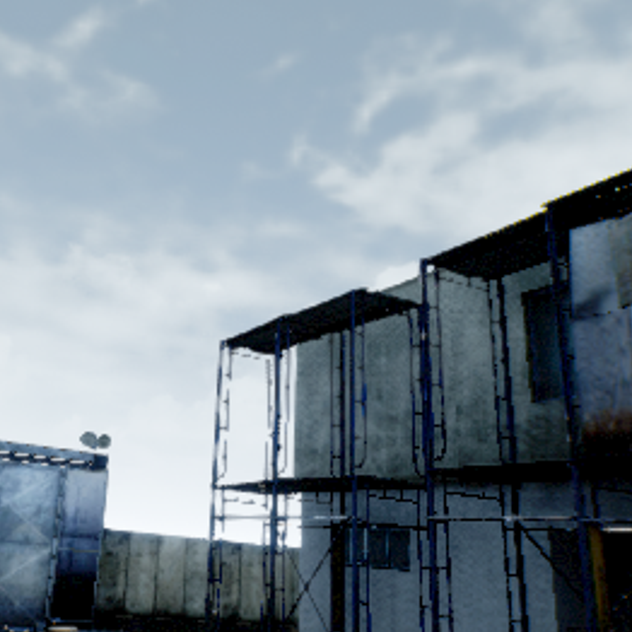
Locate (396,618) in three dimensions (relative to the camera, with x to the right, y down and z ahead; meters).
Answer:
(1.64, 7.12, 19.74)

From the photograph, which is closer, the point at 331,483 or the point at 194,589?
the point at 331,483

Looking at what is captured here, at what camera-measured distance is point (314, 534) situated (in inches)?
901

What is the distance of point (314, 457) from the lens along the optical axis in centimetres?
2325

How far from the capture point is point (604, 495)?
52.7ft

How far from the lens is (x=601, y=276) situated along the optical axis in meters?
13.4

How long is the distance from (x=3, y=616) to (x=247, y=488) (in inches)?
442

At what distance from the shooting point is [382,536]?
2088 cm

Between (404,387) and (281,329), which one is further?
(281,329)

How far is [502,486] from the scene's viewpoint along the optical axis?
17.9 meters

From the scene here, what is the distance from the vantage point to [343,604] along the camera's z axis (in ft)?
65.9

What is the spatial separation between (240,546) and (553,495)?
59.0ft

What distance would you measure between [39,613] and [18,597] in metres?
1.02

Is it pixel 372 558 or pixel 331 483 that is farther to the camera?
pixel 372 558

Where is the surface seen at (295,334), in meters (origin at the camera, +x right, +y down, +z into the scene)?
(-0.72, 0.47, 21.15)

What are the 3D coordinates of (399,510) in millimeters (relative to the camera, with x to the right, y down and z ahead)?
(1786, 4728, 20311)

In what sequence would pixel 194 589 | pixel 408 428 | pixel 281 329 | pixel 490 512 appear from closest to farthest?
pixel 490 512
pixel 408 428
pixel 281 329
pixel 194 589

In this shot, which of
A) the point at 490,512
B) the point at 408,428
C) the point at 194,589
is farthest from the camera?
the point at 194,589

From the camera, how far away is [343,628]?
19.9m

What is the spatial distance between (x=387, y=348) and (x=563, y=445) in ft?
19.0

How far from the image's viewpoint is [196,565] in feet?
101

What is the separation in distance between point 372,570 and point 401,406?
417 centimetres

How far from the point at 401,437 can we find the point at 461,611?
4099mm
